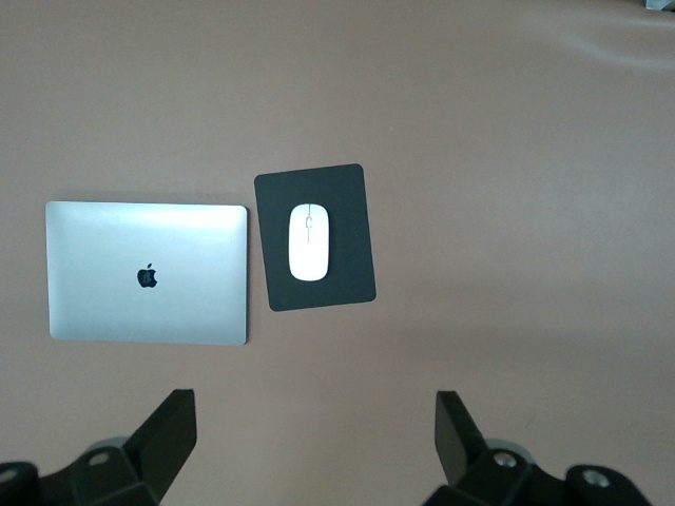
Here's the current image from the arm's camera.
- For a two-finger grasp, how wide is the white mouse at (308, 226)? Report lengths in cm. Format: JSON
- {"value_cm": 5.8}
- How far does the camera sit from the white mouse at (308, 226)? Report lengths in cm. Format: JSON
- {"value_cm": 60.4}
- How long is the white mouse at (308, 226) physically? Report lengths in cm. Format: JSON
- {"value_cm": 11.5}
